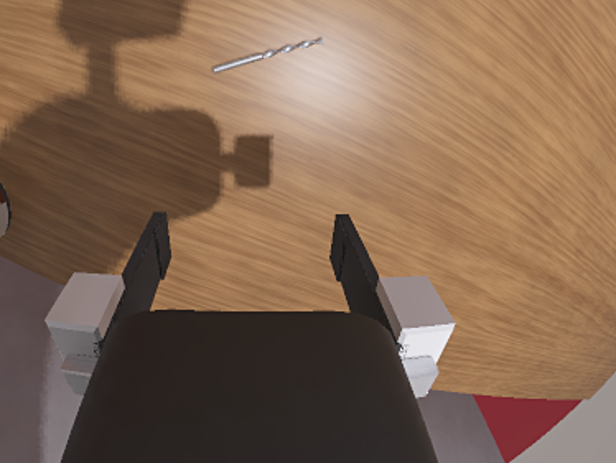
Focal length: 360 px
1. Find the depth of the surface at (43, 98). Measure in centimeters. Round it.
It's 18 centimeters away.
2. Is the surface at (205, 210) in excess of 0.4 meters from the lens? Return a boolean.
false
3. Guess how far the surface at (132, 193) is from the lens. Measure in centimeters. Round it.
The surface at (132, 193) sits about 22 centimeters away.
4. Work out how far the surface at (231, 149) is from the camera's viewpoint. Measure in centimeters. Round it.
22 centimeters, roughly.
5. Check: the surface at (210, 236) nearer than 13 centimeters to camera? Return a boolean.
false
